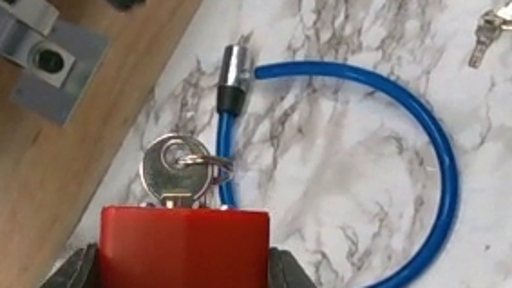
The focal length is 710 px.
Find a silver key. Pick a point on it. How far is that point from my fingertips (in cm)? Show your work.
Where the fingertips would meet: at (186, 270), depth ≈ 14.9 cm
Silver key: at (178, 167), depth ≈ 14.7 cm
Forward = object depth - fingertip depth = 14.7 - 14.9 = -0.2 cm
Right of the fingertips ≈ -0.2 cm
Down from the fingertips ≈ -2.1 cm
Total distance = sqrt(forward^2 + right^2 + down^2) = sqrt((-0.2)^2 + (-0.2)^2 + (-2.1)^2) = 2.1 cm
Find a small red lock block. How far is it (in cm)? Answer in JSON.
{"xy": [181, 270], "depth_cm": 13.5}
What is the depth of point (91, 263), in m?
0.134
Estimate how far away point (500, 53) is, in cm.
51.4
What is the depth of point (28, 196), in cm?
69.6
